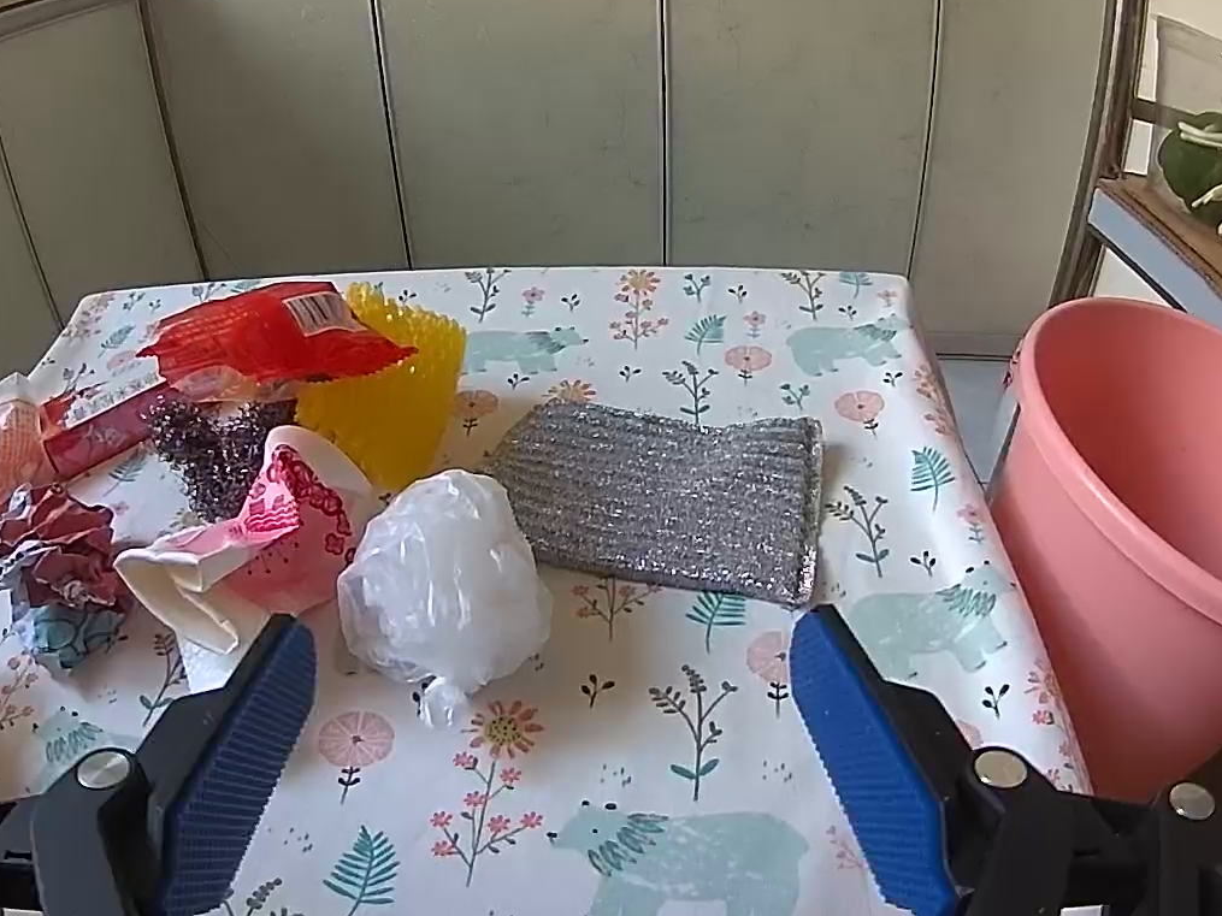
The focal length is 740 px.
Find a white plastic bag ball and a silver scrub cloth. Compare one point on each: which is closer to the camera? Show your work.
White plastic bag ball: at (449, 585), depth ≈ 19.2 cm
Silver scrub cloth: at (672, 495), depth ≈ 27.0 cm
Depths: 19.2 < 27.0
Closer to the camera: white plastic bag ball
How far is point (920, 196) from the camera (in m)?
0.988
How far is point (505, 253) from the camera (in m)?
1.119
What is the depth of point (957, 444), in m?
0.276
